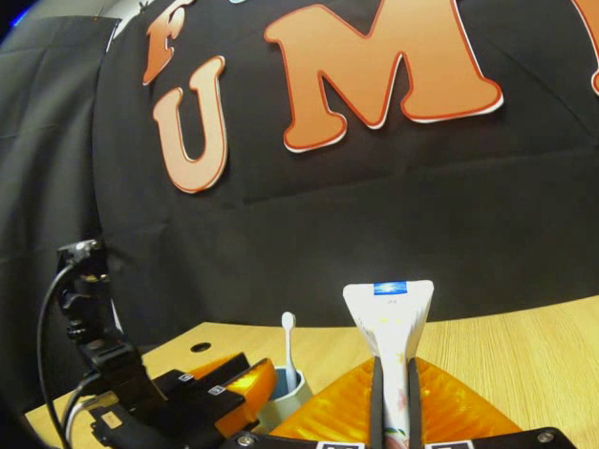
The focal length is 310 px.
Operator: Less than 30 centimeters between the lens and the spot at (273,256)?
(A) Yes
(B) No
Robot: (B) No
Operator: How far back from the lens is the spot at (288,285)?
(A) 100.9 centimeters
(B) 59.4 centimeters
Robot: (B) 59.4 centimeters
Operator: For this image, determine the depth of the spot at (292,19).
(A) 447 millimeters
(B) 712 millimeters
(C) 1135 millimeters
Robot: (A) 447 millimeters
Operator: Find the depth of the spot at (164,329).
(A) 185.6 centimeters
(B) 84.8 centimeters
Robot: (B) 84.8 centimeters
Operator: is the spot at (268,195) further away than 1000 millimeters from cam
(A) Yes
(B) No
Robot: (B) No
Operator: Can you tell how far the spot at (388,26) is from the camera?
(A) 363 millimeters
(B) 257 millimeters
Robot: (A) 363 millimeters
